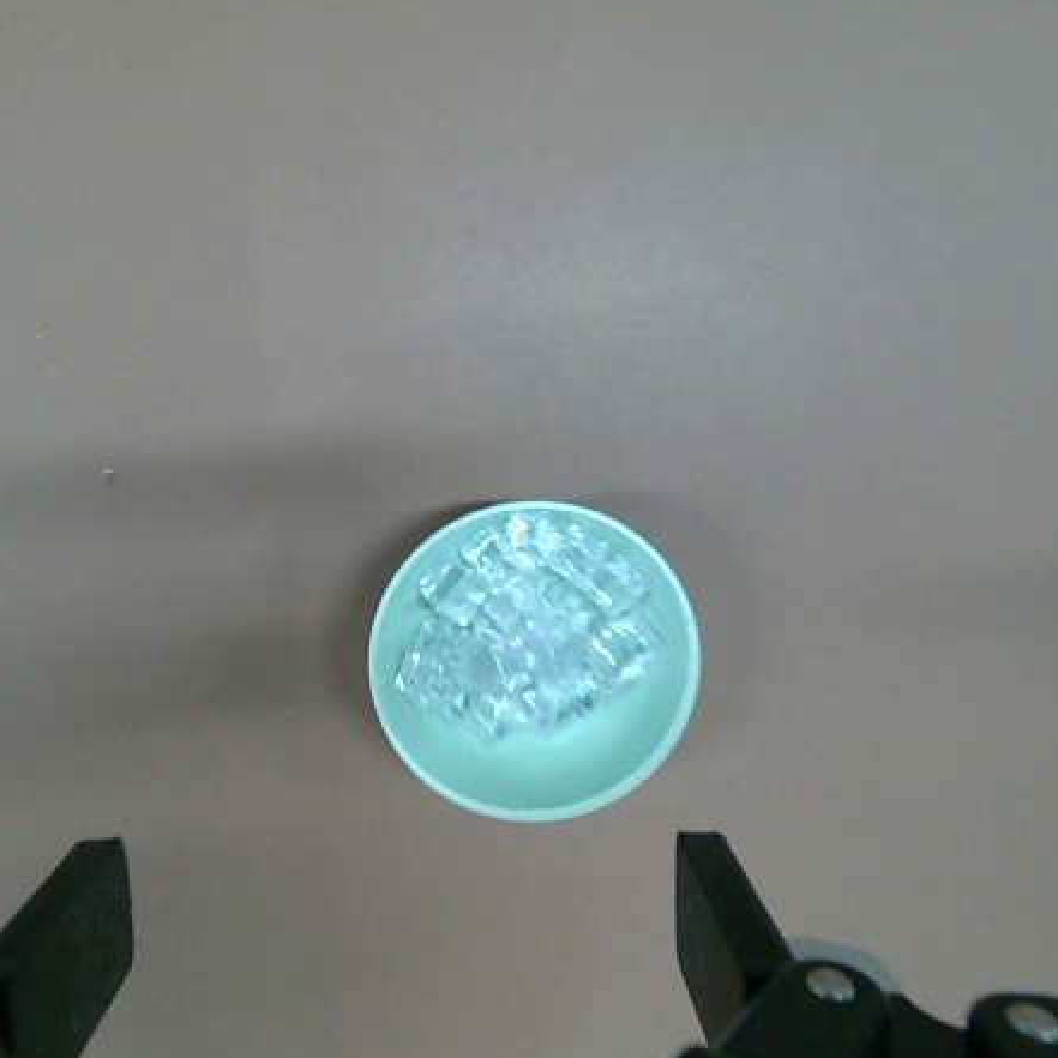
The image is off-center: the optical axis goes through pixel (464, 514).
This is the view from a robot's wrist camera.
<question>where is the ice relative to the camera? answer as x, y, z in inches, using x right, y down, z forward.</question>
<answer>(1.2, 2.0, 15.6)</answer>
